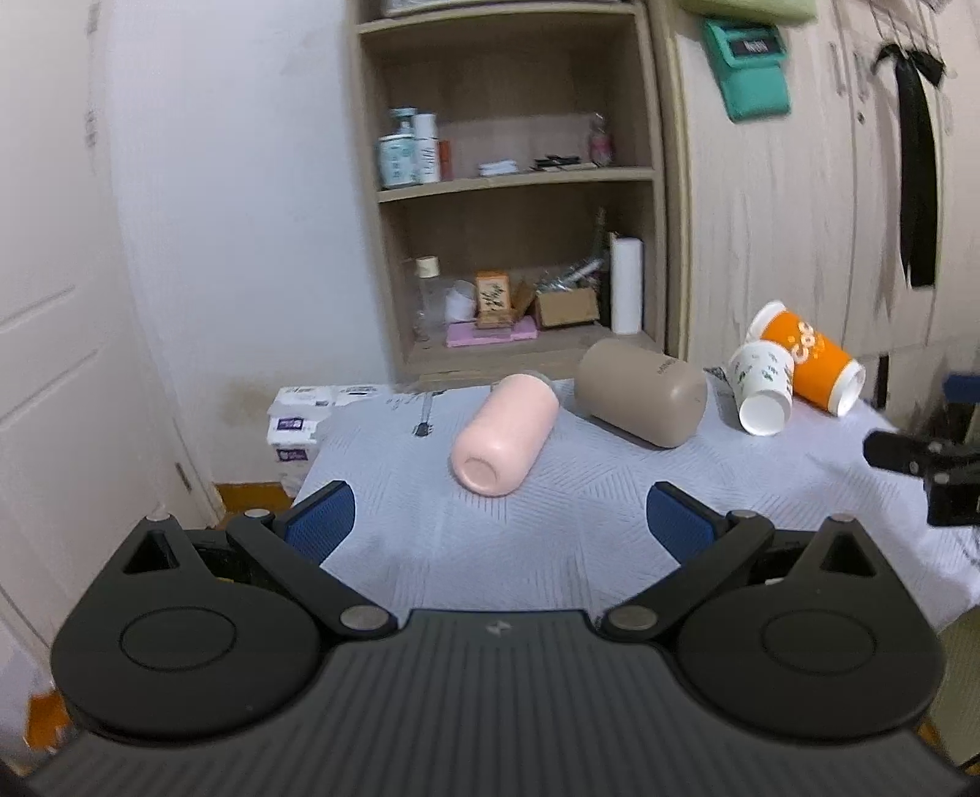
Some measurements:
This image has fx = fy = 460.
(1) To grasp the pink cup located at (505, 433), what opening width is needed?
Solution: Probably around 6 cm.
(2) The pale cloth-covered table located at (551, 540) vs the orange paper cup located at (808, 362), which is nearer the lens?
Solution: The pale cloth-covered table is in front.
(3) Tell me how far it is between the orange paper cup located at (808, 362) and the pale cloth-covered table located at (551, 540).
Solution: I'd say 33 cm.
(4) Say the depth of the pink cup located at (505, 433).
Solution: The depth is 34 cm.
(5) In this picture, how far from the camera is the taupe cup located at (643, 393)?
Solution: Somewhere near 37 cm.
